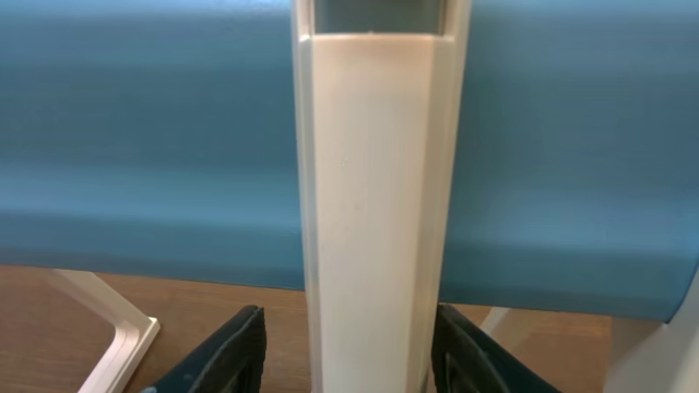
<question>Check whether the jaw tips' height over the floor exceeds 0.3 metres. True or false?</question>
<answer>False.</answer>
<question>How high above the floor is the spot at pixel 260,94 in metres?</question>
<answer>0.263</answer>
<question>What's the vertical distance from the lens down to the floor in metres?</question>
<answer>0.291</answer>
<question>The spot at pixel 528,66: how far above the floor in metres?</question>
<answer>0.270</answer>
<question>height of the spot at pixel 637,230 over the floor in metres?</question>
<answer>0.237</answer>
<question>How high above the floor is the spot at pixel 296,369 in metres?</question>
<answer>0.000</answer>
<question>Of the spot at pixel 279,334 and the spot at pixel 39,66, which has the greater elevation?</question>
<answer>spot at pixel 39,66</answer>
